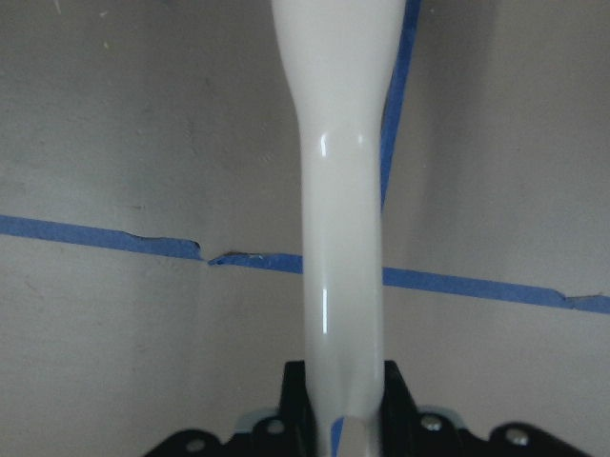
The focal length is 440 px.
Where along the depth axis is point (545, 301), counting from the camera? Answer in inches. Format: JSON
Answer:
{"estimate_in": 9.2}
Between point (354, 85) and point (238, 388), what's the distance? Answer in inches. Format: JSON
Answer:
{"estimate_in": 7.4}
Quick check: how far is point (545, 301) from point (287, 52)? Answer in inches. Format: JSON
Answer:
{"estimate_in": 7.5}
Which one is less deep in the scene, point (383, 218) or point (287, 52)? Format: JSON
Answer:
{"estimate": "point (287, 52)"}
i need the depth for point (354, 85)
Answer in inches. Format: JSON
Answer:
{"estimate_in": 4.7}
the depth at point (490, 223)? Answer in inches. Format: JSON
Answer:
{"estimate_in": 8.7}
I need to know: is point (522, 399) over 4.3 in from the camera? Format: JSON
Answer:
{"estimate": true}
